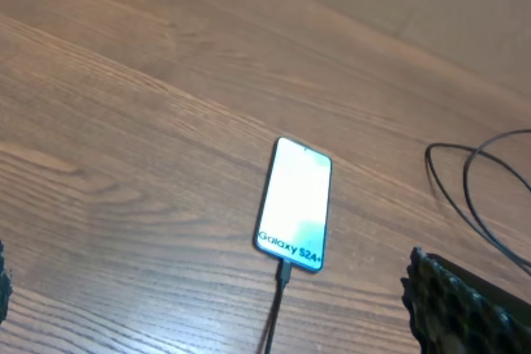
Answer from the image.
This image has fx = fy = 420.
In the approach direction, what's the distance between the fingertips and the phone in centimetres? The phone: 31.1 cm.
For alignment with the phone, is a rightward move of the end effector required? Yes.
